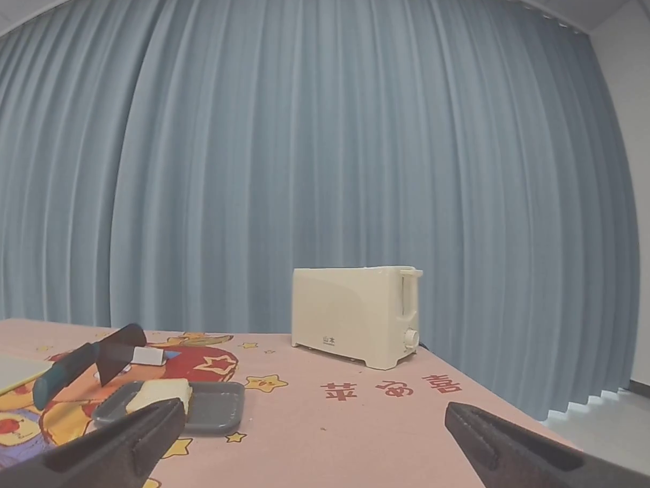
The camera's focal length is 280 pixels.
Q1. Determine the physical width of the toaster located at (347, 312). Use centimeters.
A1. 14.6 centimeters.

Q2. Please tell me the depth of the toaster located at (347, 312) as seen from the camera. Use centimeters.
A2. 44.5 centimeters.

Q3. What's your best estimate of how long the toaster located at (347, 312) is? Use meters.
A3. 0.230 meters.

